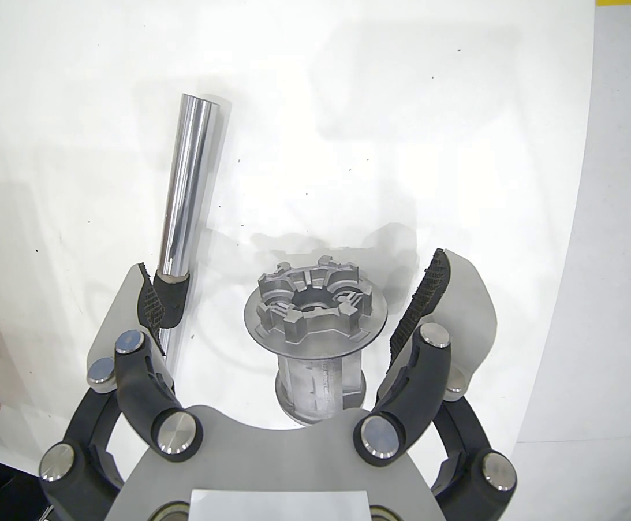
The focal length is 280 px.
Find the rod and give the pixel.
(190, 180)

